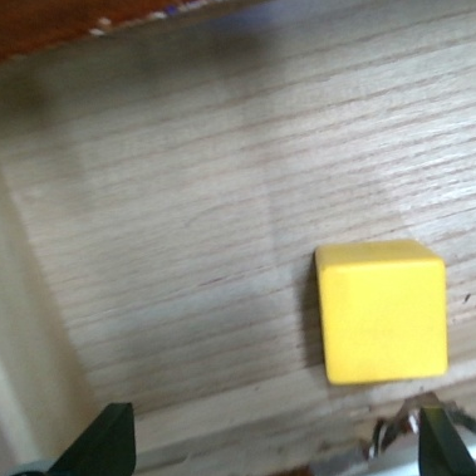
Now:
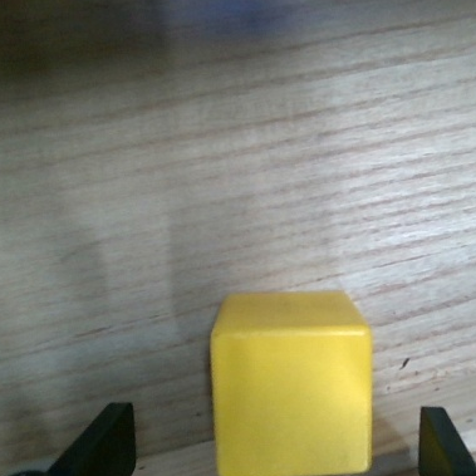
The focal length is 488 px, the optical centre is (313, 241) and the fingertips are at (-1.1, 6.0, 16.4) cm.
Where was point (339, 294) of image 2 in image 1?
[411, 241]
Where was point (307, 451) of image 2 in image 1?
[397, 359]
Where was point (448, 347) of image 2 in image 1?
out of view
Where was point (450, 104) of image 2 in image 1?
out of view
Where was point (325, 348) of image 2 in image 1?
[410, 276]
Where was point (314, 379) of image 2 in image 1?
[401, 302]
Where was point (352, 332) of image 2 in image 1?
[430, 262]
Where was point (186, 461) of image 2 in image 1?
[292, 381]
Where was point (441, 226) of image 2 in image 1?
out of view
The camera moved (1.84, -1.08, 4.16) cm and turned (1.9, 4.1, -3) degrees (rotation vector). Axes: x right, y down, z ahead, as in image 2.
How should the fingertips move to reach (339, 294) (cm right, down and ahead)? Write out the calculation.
In image 1: (411, 241)
Lens distortion: small
Without the rotation = (411, 241) rotated by (-1.9, -4.1, 3) degrees = (375, 261)
Shift in x = 375 - 339 = 36 px
Pixels from centre = 375 - 313 = 62 px
Depth = (focal length * move right - pixels from centre * move ahead) / shift = (488 * 1.84 - 62 * 4.16) / 36 = (897.92 - 257.92) / 36 = 640 / 36 = 17.8 cm
Right of the camera = (x - centre x) * depth / focal length = (339 - 313) * 17.8 / 488 = 0.9 cm
Down from the camera = (y - centre y) * depth / focal length = (294 - 241) * 17.8 / 488 = 1.9 cm
Offset = (right, down, depth) - fingertips = (0.9, 1.9, 17.8) - (-1.1, 6.0, 16.4) = (2.0, -4.1, 1.4) cm
Between the fingers? no
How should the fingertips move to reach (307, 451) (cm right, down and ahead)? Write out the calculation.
In image 1: (397, 359)
Lens distortion: small
Without the rotation = (397, 359) rotated by (-1.9, -4.1, 3) degrees = (355, 378)
Shift in y = 378 - 451 = -73 px
Pixels from centre = 378 - 241 = 137 px
Depth = (focal length * move down - pixels from centre * move ahead) / shift = (488 * (-1.08) - 137 * 4.16) / (-73) = (-527.04 - 569.92) / (-73) = -1096.96 / (-73) = 15.0 cm
Right of the camera = (x - centre x) * depth / focal length = (307 - 313) * 15.0 / 488 = -0.2 cm
Down from the camera = (y - centre y) * depth / focal length = (451 - 241) * 15.0 / 488 = 6.5 cm
Offset = (right, down, depth) - fingertips = (-0.2, 6.5, 15.0) - (-1.1, 6.0, 16.4) = (0.9, 0.5, -1.4) cm
Between the fingers? yes
